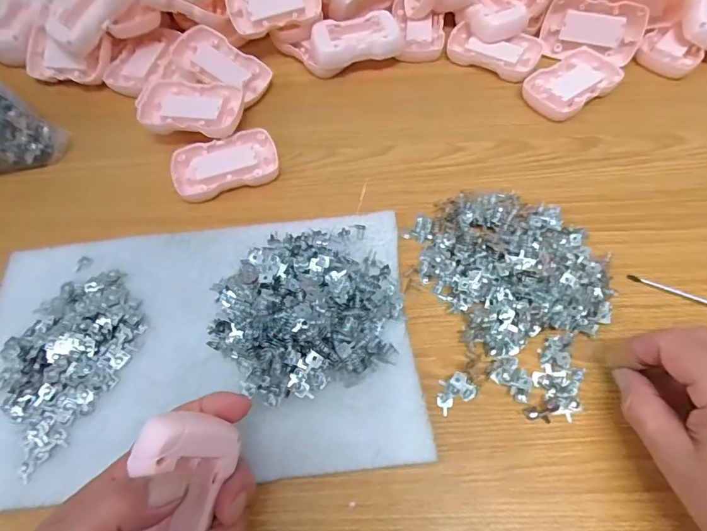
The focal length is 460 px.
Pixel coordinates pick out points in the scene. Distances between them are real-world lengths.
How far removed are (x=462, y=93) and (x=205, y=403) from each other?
0.358m

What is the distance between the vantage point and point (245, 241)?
35.8 cm

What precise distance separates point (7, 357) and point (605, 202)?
466mm

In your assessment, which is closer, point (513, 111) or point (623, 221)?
point (623, 221)

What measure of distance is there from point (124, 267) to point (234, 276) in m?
0.096

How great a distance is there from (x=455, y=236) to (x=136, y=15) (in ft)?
1.267

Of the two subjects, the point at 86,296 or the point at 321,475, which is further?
the point at 86,296

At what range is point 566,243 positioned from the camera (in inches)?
13.32

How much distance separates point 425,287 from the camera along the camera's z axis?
340mm

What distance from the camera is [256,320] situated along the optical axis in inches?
11.89

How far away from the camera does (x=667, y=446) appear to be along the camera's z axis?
0.239m

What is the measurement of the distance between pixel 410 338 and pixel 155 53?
0.402 m

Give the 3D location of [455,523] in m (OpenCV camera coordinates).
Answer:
(0.060, 0.151, 0.267)

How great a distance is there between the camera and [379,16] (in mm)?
454

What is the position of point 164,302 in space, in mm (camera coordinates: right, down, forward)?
(-139, 27, 336)

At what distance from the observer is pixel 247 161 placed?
39.6 centimetres

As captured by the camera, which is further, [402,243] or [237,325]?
[402,243]

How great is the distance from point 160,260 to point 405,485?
0.241 m

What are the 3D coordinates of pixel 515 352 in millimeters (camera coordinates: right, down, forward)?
(110, 59, 310)

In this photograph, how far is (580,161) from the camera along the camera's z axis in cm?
39.2

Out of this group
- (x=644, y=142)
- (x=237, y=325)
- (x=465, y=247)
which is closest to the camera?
(x=237, y=325)

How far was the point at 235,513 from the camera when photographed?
0.239m

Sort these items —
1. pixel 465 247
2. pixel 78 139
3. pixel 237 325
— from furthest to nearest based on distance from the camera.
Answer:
pixel 78 139 → pixel 465 247 → pixel 237 325
